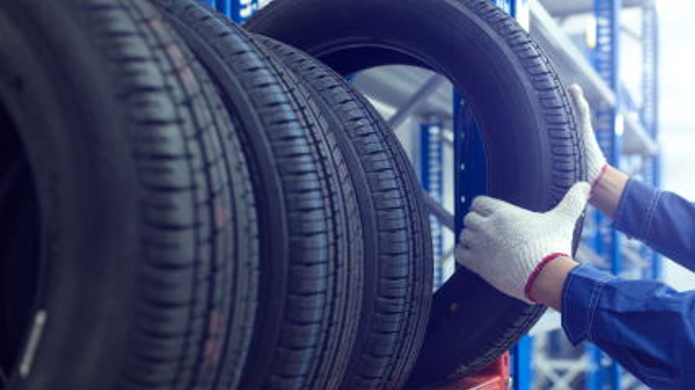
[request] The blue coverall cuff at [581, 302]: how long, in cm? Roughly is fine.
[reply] Around 11 cm long.
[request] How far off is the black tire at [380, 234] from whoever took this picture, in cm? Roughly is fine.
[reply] It's about 105 cm away.
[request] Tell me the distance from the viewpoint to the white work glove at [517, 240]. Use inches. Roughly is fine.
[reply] It's about 46 in away.
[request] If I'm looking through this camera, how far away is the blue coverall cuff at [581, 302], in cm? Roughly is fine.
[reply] 115 cm from the camera.
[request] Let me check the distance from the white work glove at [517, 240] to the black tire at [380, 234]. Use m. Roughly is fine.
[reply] Estimated: 0.23 m.
